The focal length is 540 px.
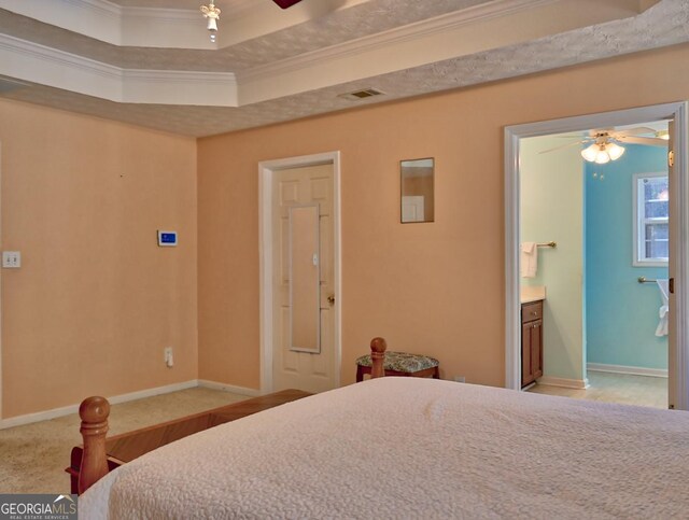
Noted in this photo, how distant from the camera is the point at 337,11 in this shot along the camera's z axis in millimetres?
3117

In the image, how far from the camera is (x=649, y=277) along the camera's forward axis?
5.72m

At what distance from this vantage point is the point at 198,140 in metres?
5.41

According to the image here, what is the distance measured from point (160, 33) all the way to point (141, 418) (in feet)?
9.27

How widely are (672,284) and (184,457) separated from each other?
2.83 m

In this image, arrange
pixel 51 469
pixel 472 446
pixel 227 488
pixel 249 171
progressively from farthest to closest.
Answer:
pixel 249 171 > pixel 51 469 > pixel 472 446 > pixel 227 488

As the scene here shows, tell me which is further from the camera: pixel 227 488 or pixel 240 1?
pixel 240 1

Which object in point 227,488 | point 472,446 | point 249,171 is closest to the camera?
point 227,488

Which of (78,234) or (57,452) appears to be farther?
(78,234)

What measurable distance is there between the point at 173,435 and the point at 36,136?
2.94m

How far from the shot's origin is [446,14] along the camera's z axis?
10.5ft

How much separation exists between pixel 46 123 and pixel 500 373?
12.8 feet

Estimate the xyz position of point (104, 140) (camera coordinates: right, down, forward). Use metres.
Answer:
(-2.05, -1.02, 4.64)

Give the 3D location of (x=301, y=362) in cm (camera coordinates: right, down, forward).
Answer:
(-38, 90, 480)

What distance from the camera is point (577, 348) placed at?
5168mm

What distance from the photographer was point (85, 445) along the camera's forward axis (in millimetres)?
1496

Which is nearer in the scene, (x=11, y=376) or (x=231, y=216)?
(x=11, y=376)

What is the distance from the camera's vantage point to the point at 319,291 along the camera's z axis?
4.70 meters

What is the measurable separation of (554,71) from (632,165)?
298 centimetres

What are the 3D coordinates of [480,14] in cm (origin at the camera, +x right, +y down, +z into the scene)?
(79, -141, 313)

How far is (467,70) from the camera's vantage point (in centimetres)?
346

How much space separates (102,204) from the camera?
15.3 ft

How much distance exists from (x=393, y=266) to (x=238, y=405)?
170cm
